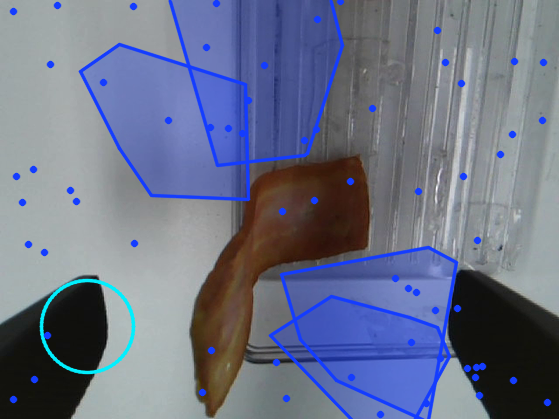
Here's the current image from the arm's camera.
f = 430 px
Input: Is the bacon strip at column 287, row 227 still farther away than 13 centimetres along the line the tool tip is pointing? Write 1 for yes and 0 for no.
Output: 0
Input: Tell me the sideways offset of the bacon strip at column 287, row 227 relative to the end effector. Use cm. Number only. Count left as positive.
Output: -0.5
